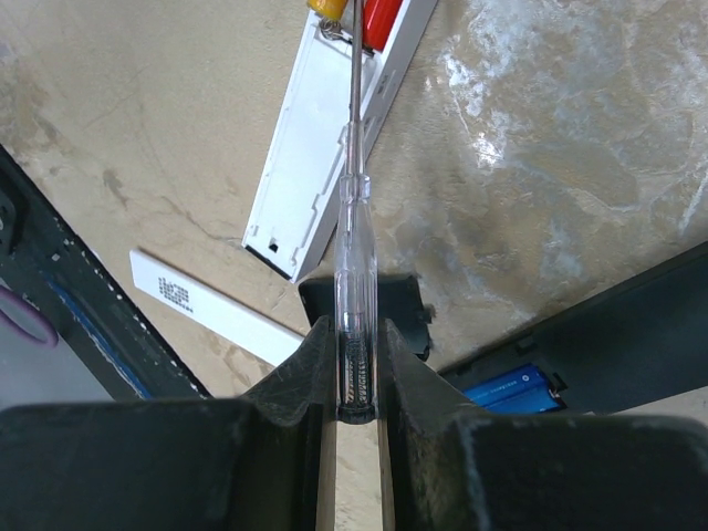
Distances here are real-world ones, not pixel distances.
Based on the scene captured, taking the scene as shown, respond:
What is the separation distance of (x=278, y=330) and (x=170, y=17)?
14.9cm

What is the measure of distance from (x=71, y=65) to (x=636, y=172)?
0.263 metres

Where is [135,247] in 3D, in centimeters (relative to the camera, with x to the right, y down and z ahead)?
(-13.9, -1.5, 26.4)

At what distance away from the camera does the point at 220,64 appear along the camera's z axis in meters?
0.178

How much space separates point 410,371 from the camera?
0.094m

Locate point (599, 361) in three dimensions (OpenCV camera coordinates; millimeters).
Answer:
(76, 29, 140)

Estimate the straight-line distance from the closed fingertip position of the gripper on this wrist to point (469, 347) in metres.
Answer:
0.054

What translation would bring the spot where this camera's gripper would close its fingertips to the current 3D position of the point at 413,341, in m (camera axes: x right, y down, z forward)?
(0.023, 0.011, 0.035)

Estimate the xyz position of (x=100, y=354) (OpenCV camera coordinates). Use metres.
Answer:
(-0.205, 0.064, 0.336)

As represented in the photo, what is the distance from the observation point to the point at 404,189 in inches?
6.38

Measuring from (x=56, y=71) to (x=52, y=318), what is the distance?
20.7 cm

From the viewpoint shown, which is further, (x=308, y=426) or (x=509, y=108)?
(x=509, y=108)

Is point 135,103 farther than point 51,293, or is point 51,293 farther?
point 51,293

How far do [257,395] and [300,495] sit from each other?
0.87 inches

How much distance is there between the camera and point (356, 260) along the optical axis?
0.409ft

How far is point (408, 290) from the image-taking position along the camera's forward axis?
6.95 inches

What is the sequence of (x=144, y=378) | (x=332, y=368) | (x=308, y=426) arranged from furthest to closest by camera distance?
(x=144, y=378)
(x=332, y=368)
(x=308, y=426)

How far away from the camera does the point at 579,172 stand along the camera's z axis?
131 mm

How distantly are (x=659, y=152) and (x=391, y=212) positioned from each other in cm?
8.7

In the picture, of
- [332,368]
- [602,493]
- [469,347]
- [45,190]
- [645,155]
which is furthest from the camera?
[45,190]

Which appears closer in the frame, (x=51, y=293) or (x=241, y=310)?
(x=241, y=310)

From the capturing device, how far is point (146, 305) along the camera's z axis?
28.7 centimetres

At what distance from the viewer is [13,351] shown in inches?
16.71

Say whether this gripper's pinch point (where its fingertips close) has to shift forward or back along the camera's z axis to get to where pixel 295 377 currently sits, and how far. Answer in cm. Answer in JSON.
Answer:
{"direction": "back", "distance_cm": 5.9}

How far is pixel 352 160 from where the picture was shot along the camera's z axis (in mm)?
125

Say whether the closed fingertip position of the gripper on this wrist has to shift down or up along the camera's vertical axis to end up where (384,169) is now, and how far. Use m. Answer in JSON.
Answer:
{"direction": "up", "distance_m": 0.056}
